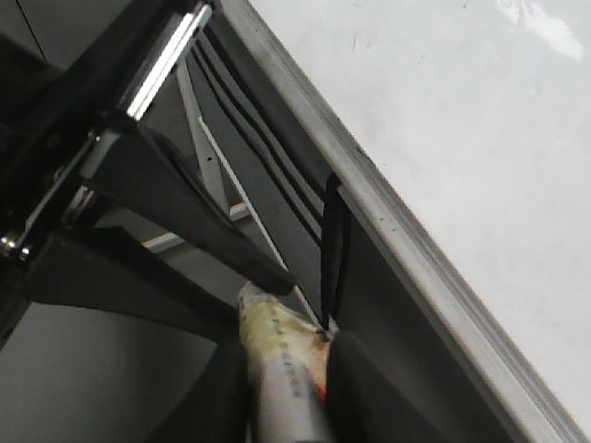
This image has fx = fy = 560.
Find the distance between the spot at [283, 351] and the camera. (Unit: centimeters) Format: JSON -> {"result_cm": 11}
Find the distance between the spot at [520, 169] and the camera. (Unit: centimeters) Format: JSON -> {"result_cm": 23}
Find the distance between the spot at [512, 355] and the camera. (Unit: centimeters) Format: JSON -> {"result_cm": 22}
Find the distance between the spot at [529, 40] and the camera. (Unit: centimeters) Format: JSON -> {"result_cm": 23}
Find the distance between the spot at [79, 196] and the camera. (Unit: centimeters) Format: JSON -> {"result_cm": 16}
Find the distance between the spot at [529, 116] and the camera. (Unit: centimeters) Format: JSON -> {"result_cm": 23}
